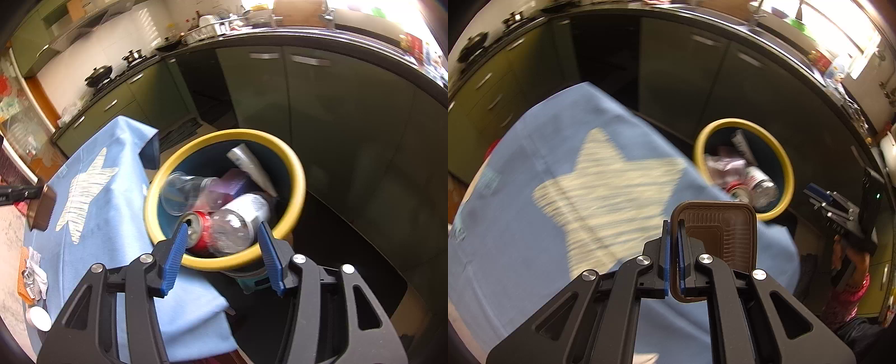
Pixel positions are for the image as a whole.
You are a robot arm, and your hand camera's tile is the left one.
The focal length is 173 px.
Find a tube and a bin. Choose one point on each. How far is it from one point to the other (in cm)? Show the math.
Tube: pixel (249, 165), depth ~ 29.1 cm
Bin: pixel (297, 179), depth ~ 19.9 cm
Gap across the image ~ 5.3 cm
Depth gap = 29.1 - 19.9 = 9.2 cm
Straight-line distance = sqrt(gap across the image**2 + depth gap**2) = sqrt(5.3**2 + 9.2**2) = 10.6 cm
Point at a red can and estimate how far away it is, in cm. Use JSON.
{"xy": [200, 224], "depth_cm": 23.5}
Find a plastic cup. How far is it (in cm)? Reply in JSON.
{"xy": [179, 192], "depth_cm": 27.1}
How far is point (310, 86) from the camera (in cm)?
42.2
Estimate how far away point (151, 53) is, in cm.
131.1
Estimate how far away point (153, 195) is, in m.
0.26
